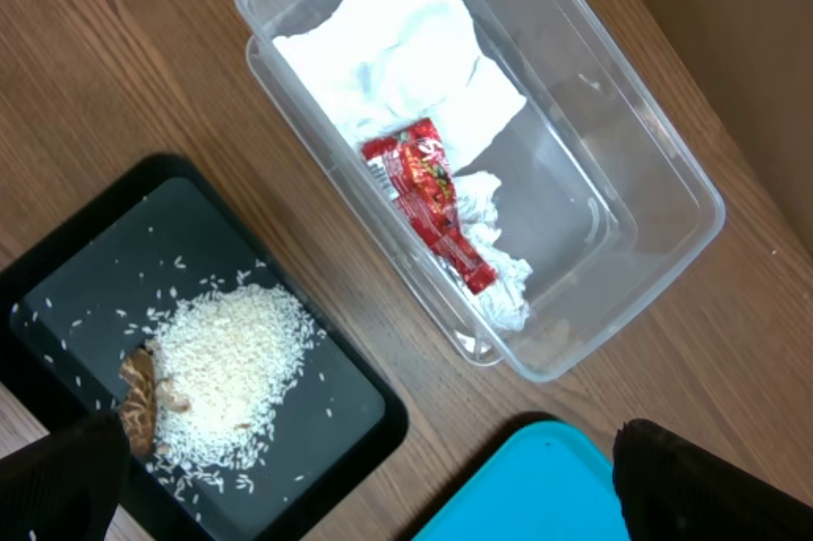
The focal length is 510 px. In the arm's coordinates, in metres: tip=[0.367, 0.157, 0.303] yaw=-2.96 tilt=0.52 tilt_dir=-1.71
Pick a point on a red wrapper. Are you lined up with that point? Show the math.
Red wrapper: at (406, 156)
Spot straight below the gripper: (301, 317)
Error right in the picture ≈ 0.073 m
Error up in the picture ≈ 0.121 m
Picture right, in the arm's axes = (cos(yaw), sin(yaw)) = (cos(-2.96), sin(-2.96)) = (-0.984, -0.181)
Picture up, in the arm's axes = (-sin(yaw), cos(yaw)) = (0.181, -0.984)
Move = error right · picture right + error up · picture up = 0.073 · (-0.984, -0.181) + 0.121 · (0.181, -0.984) = (-0.050, -0.132) m
Target = tip + move = (0.367, 0.157) + (-0.050, -0.132) = (0.317, 0.025) m
Distance to move = √((-0.050)² + (-0.132)²) = 0.141 m
Lined up (within 0.02 m)? 0.141 ≥ 0.02, so no
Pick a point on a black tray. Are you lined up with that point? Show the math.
Black tray: at (157, 220)
Spot straight below the gripper: (301, 317)
Error right in the picture ≈ -0.109 m
Error up in the picture ≈ 0.073 m
Picture right, in the arm's axes = (cos(yaw), sin(yaw)) = (cos(-2.96), sin(-2.96)) = (-0.984, -0.181)
Picture up, in the arm's axes = (-sin(yaw), cos(yaw)) = (0.181, -0.984)
Move = error right · picture right + error up · picture up = -0.109 · (-0.984, -0.181) + 0.073 · (0.181, -0.984) = (0.120, -0.052) m
Target = tip + move = (0.367, 0.157) + (0.120, -0.052) = (0.487, 0.105) m
Distance to move = √(0.120² + (-0.052)²) = 0.131 m
Lined up (within 0.02 m)? 0.131 ≥ 0.02, so no
